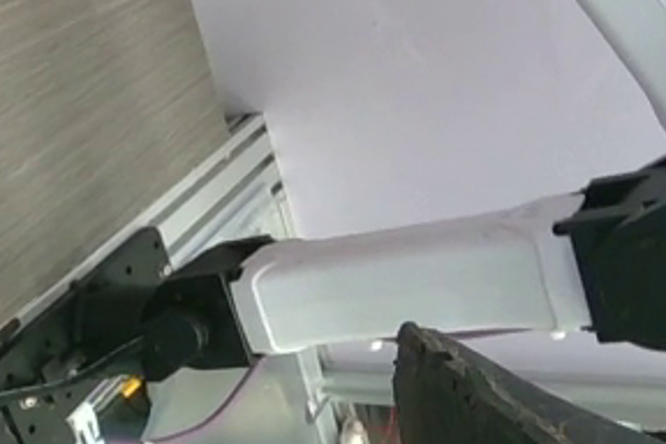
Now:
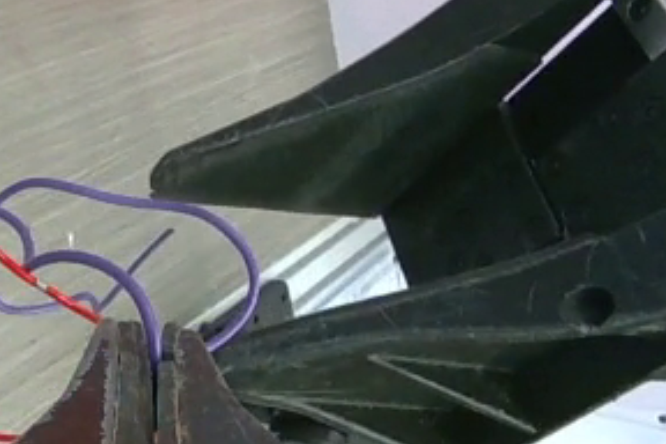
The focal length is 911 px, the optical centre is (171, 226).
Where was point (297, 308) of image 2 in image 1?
[172, 255]
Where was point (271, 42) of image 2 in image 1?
out of view
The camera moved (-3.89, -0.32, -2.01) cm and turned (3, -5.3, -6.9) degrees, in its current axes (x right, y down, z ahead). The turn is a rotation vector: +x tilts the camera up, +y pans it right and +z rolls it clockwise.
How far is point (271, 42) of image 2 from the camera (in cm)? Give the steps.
Match in image 1: out of view, so can't triangulate
Depth ≈ 72.2 cm
